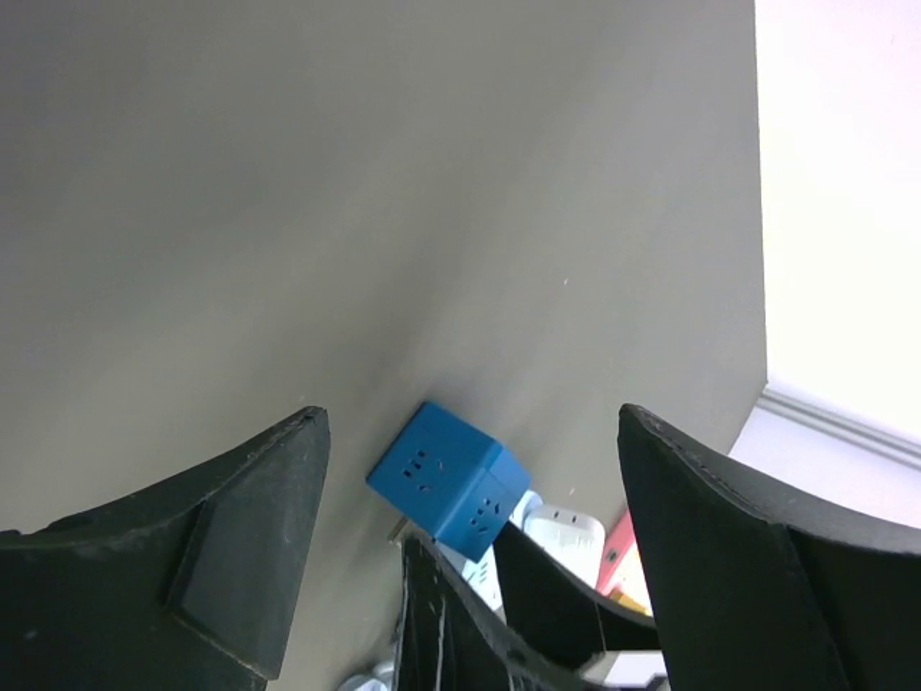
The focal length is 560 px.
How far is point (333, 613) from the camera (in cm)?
33.3
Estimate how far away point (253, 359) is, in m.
0.236
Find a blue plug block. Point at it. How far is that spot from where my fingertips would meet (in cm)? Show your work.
Where the fingertips would meet: pixel (471, 419), depth ≈ 14.9 cm
Blue plug block: pixel (446, 474), depth ≈ 29.2 cm
Forward = object depth - fingertip depth = 29.2 - 14.9 = 14.3 cm
Right of the fingertips ≈ -1.2 cm
Down from the fingertips ≈ 4.7 cm
Total distance = √(forward² + right² + down²) = √(14.3² + (-1.2)² + 4.7²) = 15.1 cm
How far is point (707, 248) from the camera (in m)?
0.562
